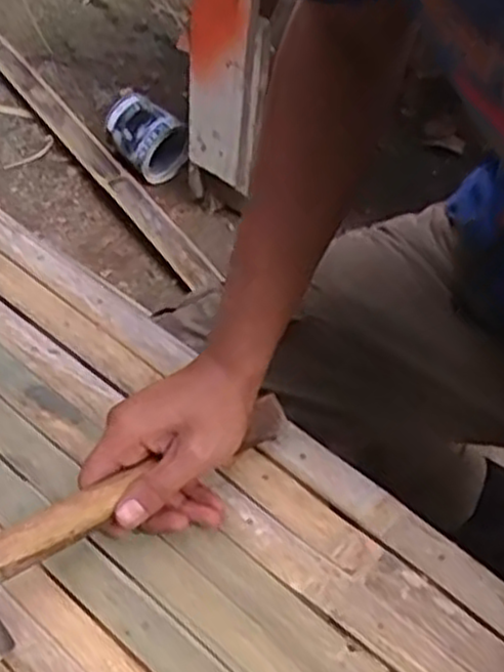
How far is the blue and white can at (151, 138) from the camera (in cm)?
141.5
